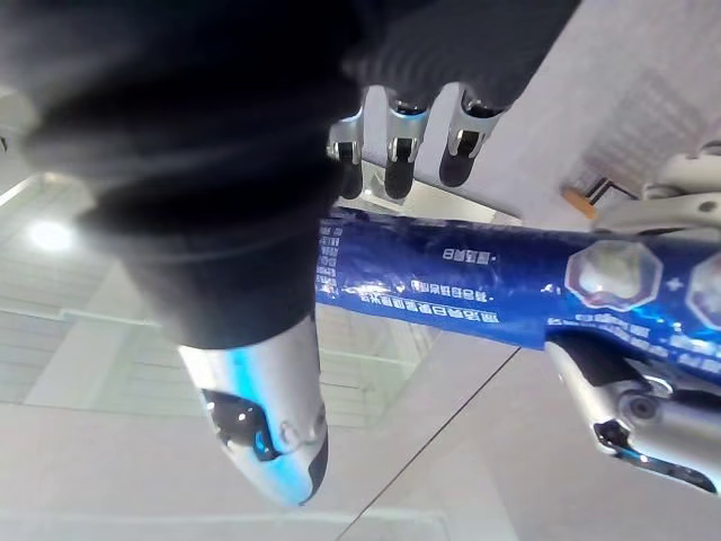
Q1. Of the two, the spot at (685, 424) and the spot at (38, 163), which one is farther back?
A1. the spot at (685, 424)

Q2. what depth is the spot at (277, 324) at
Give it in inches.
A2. about 2.4 inches

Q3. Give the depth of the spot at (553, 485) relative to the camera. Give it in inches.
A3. about 38.2 inches

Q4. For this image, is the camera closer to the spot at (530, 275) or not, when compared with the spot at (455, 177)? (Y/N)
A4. Y

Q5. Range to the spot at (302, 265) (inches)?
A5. about 2.4 inches

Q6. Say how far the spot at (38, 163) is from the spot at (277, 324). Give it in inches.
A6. about 1.7 inches

